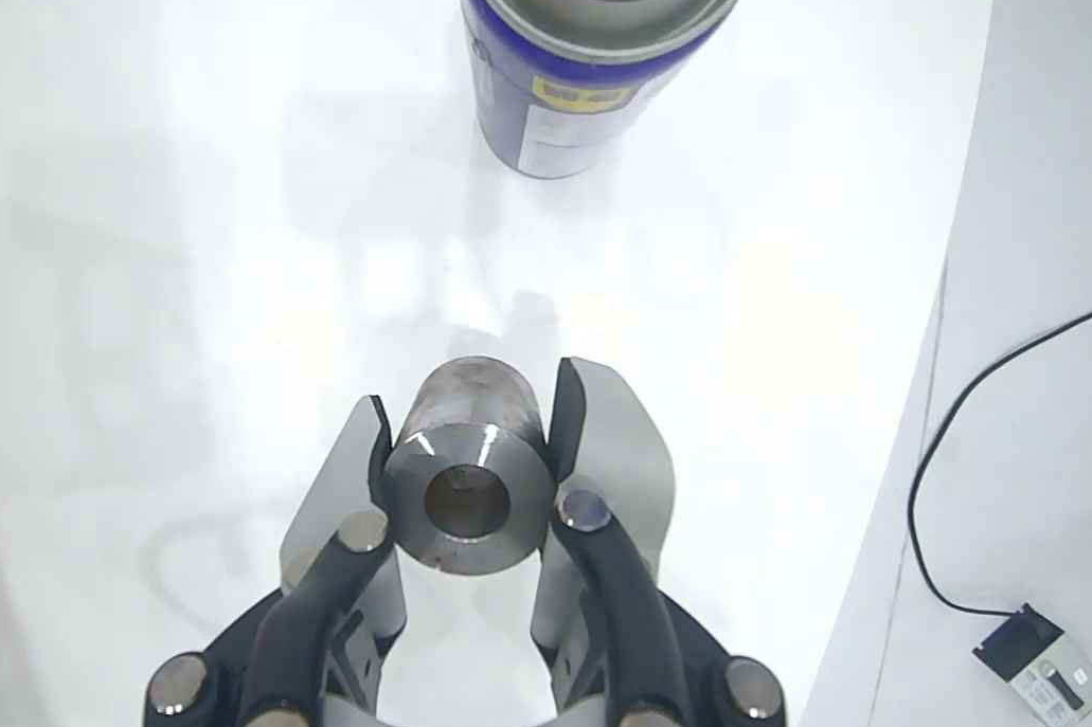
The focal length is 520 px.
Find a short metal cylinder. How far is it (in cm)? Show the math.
Pixel: (469, 497)
Edges: (385, 484), (546, 451)
Size in pixels = √((546 - 385)² + (484 - 451)²) = 164 px
Physical size ≈ 3.2 cm
Distance from the camera = focal length × physical size / size in pixels = 520 × 3.2 / 164 = 10.1 cm
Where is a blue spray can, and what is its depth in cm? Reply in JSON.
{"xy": [568, 61], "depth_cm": 7.1}
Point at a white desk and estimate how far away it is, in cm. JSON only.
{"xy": [89, 137], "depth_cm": 16.1}
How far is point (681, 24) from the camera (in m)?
0.066
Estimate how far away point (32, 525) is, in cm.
20.2
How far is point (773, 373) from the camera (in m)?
0.170
